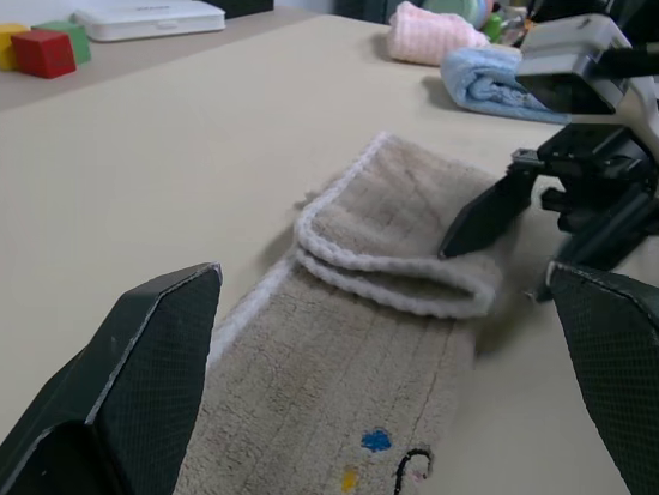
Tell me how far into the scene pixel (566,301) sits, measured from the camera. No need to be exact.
approximately 9 cm
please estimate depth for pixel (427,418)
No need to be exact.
approximately 19 cm
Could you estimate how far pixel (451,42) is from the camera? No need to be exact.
approximately 64 cm
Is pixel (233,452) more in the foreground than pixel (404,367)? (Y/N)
Y
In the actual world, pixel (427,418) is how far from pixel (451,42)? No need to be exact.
approximately 59 cm
